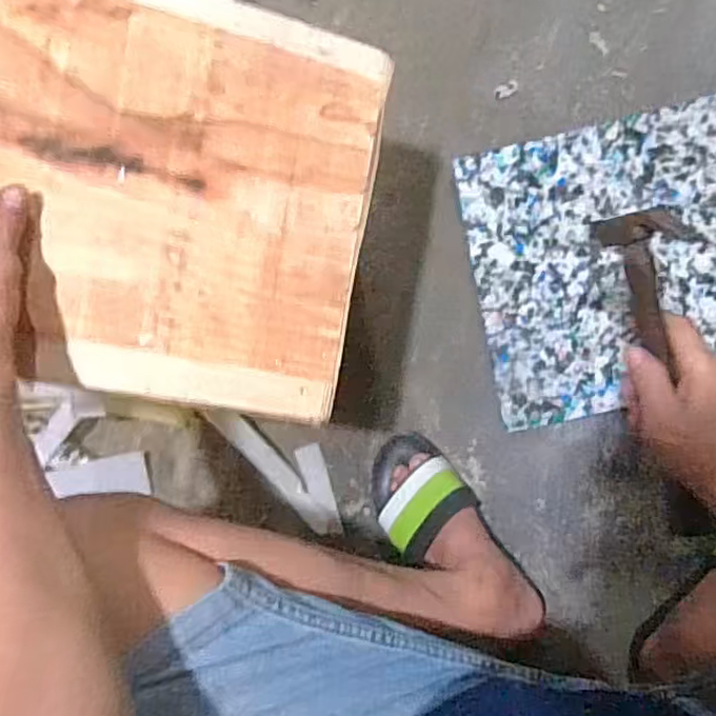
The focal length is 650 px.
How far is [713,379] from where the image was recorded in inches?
14.97

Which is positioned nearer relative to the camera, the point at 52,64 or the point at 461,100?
the point at 52,64

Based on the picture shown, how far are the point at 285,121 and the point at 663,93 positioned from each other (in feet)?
1.619

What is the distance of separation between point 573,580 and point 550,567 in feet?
0.098

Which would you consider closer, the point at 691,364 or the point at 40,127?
the point at 691,364

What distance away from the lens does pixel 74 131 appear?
0.495m

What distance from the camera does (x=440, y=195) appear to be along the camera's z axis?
78.3cm

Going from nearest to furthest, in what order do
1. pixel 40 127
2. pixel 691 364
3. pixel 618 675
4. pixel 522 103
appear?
pixel 691 364 → pixel 40 127 → pixel 618 675 → pixel 522 103

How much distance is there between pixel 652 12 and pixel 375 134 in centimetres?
46.4

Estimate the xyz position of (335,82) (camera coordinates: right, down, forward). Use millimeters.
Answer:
(-11, -214, 517)

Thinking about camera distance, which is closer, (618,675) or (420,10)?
(618,675)

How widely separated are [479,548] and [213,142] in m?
0.434

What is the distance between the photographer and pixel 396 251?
2.608 ft

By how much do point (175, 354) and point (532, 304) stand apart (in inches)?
15.78

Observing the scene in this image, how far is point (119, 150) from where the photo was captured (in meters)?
0.499

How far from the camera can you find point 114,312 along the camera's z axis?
1.623 feet

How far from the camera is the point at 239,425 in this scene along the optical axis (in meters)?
0.780

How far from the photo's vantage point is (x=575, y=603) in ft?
2.265

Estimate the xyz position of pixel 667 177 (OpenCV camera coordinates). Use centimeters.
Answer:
(35.8, -20.8, 68.5)

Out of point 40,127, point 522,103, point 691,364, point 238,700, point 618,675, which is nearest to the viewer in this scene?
point 691,364

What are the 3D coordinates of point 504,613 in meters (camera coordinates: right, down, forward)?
(0.145, 0.245, 0.602)

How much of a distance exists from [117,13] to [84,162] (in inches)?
4.26

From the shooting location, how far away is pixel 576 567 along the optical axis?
698 mm
